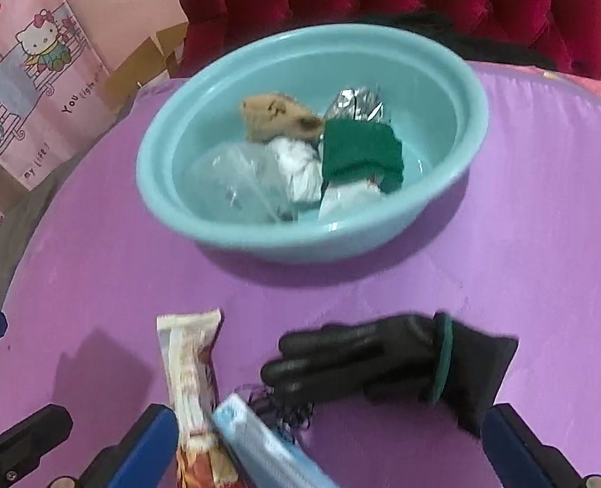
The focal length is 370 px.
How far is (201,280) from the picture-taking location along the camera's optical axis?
30.8 centimetres

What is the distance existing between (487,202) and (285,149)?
0.175 m

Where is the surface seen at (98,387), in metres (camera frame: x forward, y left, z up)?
(0.274, 0.182, -0.118)

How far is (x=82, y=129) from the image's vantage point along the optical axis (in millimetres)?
1233

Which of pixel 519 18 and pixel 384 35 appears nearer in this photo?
pixel 384 35

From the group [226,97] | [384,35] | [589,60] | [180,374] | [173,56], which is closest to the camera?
[180,374]

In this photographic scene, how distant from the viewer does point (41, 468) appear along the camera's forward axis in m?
0.240

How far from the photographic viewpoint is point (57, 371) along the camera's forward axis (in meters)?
0.292

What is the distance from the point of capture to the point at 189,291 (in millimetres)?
304

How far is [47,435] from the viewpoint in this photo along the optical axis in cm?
10.8

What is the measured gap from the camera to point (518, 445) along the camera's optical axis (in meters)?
0.073

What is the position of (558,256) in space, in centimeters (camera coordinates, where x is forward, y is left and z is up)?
(23.7, -19.9, -0.3)

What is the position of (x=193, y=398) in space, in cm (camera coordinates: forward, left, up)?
(21.8, 7.1, -9.8)

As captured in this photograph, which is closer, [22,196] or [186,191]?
[186,191]

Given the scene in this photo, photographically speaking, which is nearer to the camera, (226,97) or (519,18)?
(226,97)

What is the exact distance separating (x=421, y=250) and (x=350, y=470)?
0.552 feet

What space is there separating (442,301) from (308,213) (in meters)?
0.133

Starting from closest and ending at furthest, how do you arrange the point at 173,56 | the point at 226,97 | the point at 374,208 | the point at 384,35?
the point at 374,208
the point at 384,35
the point at 226,97
the point at 173,56

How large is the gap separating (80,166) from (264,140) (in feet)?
1.086

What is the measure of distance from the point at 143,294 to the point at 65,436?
20.5 centimetres

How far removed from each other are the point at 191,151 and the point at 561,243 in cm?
32.5

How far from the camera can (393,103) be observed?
1.097ft

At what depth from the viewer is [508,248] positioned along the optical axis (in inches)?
9.95
